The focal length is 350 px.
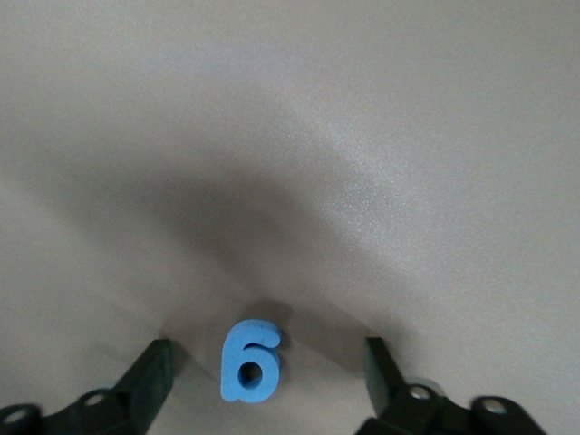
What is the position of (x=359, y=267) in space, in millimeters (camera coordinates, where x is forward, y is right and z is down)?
(143, 27, 20)

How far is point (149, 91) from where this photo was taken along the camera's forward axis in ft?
0.44

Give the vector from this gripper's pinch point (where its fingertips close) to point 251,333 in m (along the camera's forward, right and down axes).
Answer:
(-0.026, -0.005, -0.015)

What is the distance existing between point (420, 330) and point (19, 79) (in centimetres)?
18.7

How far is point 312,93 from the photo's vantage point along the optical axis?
0.14 meters

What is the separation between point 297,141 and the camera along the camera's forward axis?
13.7 cm

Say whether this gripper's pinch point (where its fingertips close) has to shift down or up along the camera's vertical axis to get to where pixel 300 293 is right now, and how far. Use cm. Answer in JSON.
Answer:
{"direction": "up", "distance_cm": 2.9}

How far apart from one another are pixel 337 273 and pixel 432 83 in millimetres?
83

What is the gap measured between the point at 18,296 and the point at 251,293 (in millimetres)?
94

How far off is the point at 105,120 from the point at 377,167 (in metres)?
0.11

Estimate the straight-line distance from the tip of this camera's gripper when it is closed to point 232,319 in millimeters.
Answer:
31

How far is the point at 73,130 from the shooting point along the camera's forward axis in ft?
0.44

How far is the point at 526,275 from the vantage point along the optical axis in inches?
5.70

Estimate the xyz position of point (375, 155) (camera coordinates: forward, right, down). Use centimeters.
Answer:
(13.8, 3.3, -2.5)

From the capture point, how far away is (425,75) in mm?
135

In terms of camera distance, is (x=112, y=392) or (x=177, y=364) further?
(x=177, y=364)

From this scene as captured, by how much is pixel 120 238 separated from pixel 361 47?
0.12 meters

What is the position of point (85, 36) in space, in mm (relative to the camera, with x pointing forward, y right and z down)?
(131, -78, -69)

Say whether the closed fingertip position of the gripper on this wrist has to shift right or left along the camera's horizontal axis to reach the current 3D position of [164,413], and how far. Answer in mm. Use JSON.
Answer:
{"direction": "left", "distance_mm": 43}

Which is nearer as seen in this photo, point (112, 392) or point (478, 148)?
point (112, 392)

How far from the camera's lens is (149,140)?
0.444ft

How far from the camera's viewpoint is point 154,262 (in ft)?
0.46

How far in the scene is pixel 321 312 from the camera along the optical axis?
0.14m

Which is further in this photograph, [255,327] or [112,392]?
[255,327]
